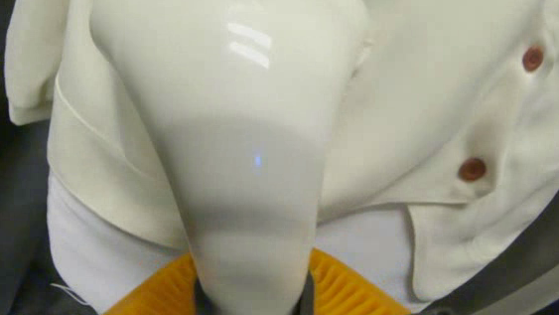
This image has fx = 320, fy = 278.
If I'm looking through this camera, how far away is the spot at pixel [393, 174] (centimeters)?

14.3

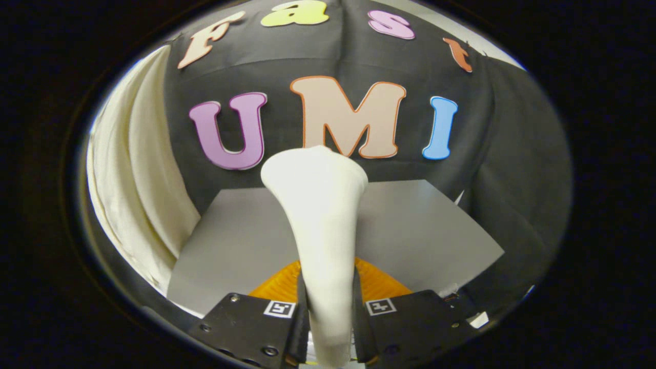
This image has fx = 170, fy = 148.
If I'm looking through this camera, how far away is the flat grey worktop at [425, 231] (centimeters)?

28.2

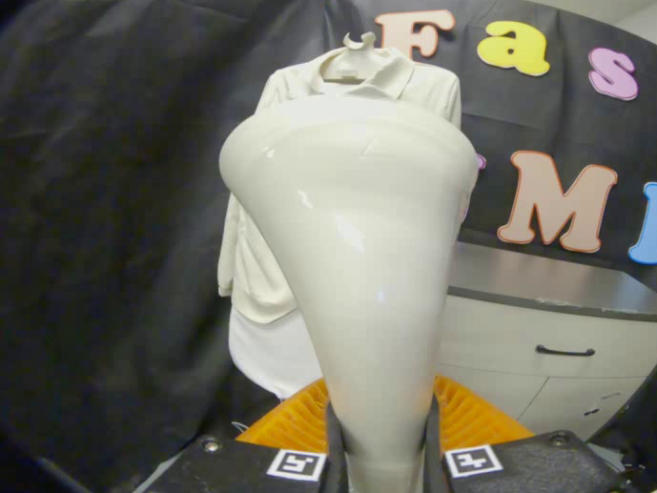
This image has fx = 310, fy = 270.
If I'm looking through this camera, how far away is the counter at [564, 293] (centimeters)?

40.1

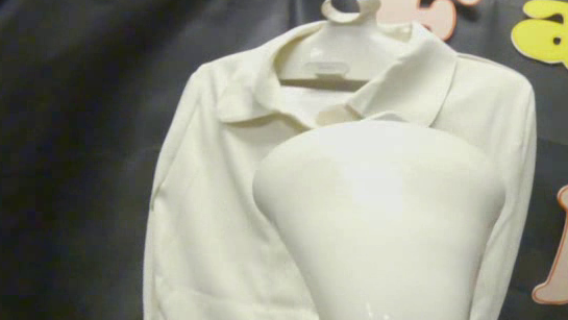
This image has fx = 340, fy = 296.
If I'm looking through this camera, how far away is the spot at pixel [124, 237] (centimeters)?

57.8

